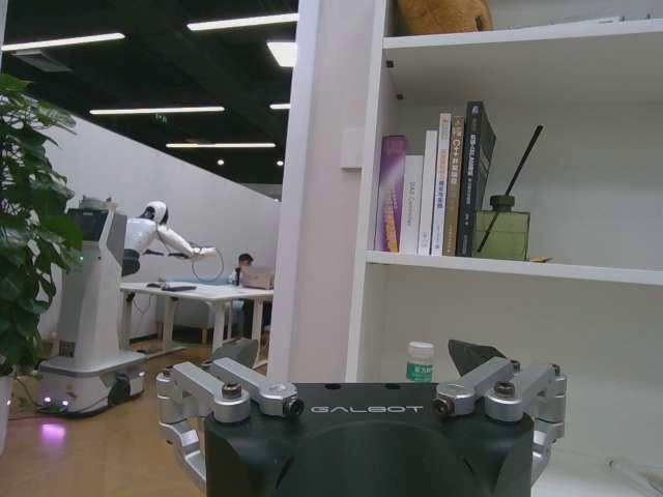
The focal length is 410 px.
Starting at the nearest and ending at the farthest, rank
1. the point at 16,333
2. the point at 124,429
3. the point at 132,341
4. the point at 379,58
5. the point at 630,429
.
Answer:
the point at 379,58 < the point at 630,429 < the point at 16,333 < the point at 124,429 < the point at 132,341

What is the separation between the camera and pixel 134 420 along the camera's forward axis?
95.88 inches

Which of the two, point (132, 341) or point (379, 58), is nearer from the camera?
point (379, 58)

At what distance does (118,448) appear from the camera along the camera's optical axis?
2.107 metres

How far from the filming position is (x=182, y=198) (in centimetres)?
482.1

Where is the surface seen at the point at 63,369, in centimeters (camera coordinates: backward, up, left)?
(-238.9, -68.6, 157.8)

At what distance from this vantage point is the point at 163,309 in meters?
4.528

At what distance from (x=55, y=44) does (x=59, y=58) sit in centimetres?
73.0

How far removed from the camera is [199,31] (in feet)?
16.277

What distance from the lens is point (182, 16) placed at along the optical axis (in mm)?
4681

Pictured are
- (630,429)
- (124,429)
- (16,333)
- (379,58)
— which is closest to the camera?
(379,58)

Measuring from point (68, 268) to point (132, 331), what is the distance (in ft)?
6.521

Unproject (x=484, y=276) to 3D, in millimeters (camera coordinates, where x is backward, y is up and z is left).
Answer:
(-822, -49, -308)

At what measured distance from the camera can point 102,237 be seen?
2.450 metres

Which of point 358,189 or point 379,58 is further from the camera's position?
point 358,189

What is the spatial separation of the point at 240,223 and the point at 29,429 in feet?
12.804

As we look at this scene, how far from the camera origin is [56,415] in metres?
2.415

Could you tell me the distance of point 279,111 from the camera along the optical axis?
6.542 meters

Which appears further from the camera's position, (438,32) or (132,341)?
(132,341)

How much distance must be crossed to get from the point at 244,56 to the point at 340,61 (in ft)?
17.800

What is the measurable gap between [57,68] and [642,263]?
7.264m

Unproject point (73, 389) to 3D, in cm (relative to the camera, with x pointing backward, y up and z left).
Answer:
(-236.5, -80.0, 150.8)

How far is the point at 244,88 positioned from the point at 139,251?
393.0 cm
